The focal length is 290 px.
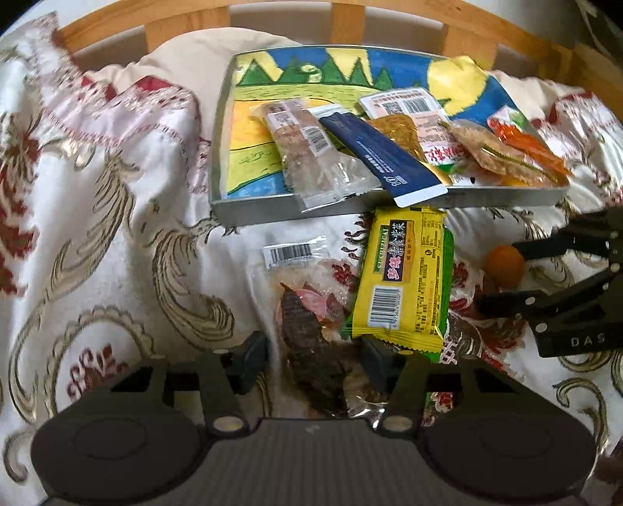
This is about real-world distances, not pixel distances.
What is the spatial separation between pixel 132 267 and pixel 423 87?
15.40 inches

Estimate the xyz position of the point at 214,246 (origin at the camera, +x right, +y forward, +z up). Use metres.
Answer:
(-0.074, 0.206, 0.018)

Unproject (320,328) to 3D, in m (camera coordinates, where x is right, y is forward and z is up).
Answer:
(0.004, 0.164, -0.033)

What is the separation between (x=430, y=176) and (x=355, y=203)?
61 mm

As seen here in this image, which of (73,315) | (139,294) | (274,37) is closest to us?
(73,315)

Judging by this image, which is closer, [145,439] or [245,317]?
[145,439]

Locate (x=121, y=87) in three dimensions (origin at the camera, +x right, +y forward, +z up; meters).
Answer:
(-0.204, 0.210, 0.195)

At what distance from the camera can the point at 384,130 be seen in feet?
0.810

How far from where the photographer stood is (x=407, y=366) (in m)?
0.089

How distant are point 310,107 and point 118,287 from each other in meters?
0.263

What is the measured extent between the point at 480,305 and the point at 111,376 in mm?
229

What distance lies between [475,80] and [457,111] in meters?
0.089

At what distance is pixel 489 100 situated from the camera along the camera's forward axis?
0.951 ft

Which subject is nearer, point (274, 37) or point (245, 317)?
point (245, 317)

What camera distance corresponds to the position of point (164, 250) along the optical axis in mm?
165

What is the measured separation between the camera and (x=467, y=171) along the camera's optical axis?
237 mm

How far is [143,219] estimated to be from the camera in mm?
151

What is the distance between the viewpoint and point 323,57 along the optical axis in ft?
0.989

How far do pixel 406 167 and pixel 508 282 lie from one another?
0.120 metres

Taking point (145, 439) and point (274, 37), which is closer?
point (145, 439)

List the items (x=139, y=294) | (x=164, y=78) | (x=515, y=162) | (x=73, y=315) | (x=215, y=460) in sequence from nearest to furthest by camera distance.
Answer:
(x=215, y=460), (x=73, y=315), (x=139, y=294), (x=515, y=162), (x=164, y=78)

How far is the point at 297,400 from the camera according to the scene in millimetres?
142

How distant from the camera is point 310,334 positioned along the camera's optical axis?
161mm
